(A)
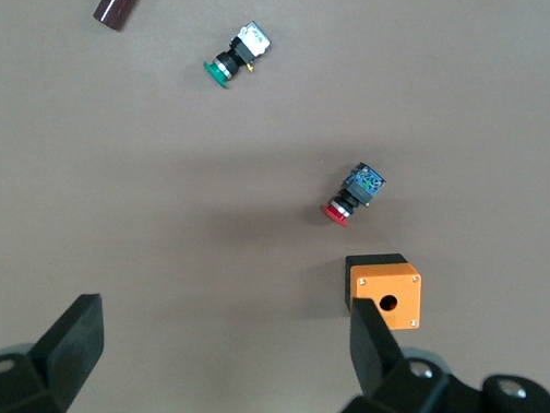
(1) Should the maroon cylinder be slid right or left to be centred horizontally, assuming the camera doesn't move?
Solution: right
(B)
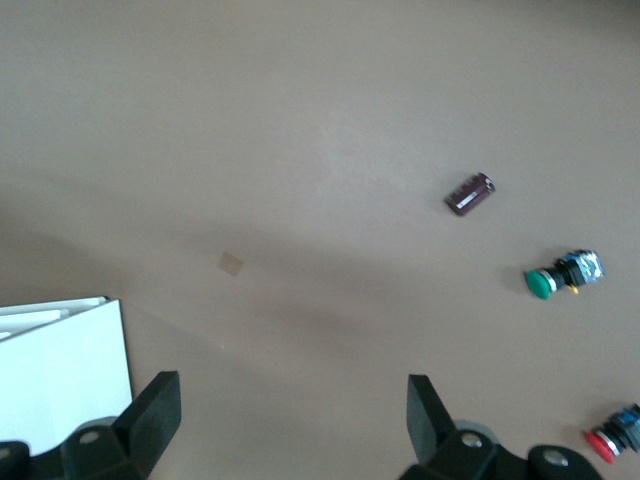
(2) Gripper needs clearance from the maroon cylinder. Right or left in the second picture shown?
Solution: left
